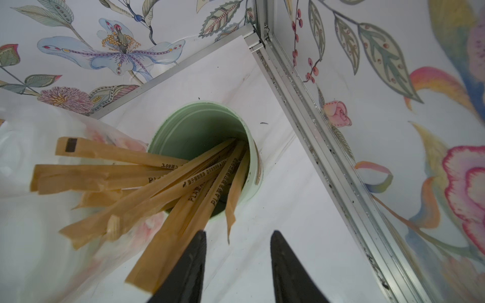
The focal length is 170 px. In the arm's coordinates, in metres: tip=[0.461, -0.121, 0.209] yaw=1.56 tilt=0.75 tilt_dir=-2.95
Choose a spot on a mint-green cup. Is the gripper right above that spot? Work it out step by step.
Mint-green cup: at (199, 126)
Where the gripper would land: (259, 211)
Gap right in the image ~ -0.062 m
Gap up in the image ~ 0.099 m
Image right, in the arm's axes = (cos(yaw), sin(yaw)) = (cos(1.56), sin(1.56)) = (0.011, 1.000)
Image up, in the arm's axes = (-sin(yaw), cos(yaw)) = (-1.000, 0.011)
Move = gap right * image right + gap up * image up = -0.062 * (0.011, 1.000) + 0.099 * (-1.000, 0.011) = (-0.100, -0.061) m
Target = tip + move = (0.461, -0.121) + (-0.100, -0.061) = (0.361, -0.182) m
Length of the move = sqrt((-0.100)**2 + (-0.061)**2) = 0.117 m
Lined up (within 0.02 m)? 0.117 >= 0.02, so no
